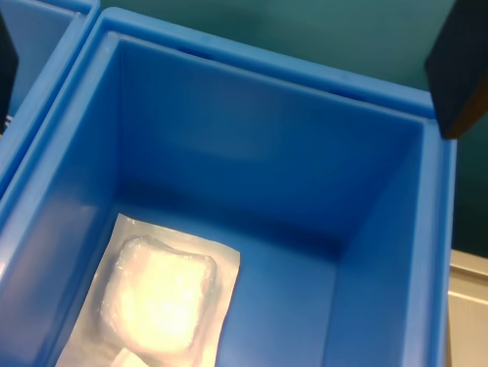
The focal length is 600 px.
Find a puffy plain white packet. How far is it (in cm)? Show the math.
Pixel: (90, 346)
Edges: (89, 290), (221, 328)
Size in the image = sqrt((221 - 89)^2 + (328 - 290)^2) = 137 px
Actual size: about 6.8 cm
Depth = focal length * actual size / size in the image = 600 * 6.8 / 137 = 29.8 cm
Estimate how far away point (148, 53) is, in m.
0.26
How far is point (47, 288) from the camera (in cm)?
24.6
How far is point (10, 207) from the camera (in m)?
0.21
